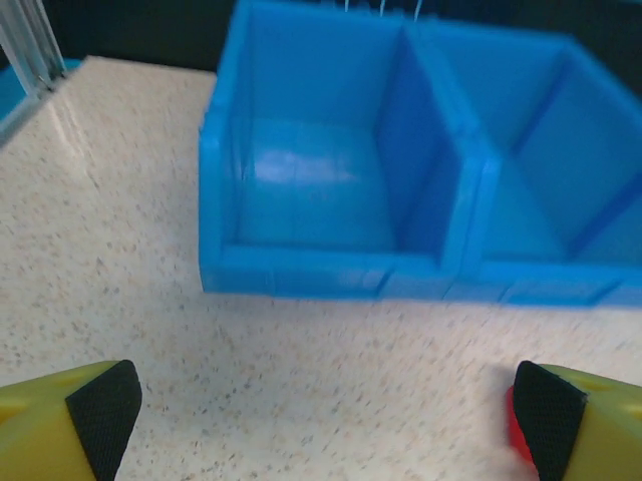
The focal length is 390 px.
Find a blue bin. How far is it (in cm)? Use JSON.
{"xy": [339, 174], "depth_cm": 36.0}
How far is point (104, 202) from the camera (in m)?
0.31
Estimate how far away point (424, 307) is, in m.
0.28
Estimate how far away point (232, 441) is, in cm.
21.0
